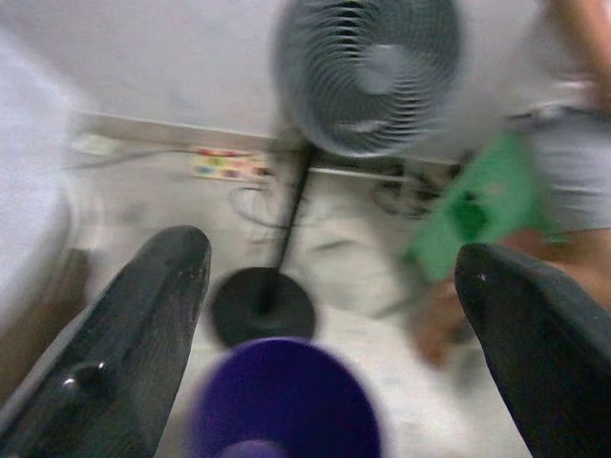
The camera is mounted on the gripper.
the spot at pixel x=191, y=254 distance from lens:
85 mm.
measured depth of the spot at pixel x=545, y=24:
832 mm.
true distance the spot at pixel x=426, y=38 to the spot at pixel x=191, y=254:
512 mm.
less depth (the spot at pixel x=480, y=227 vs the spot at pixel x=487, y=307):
The spot at pixel x=487, y=307.
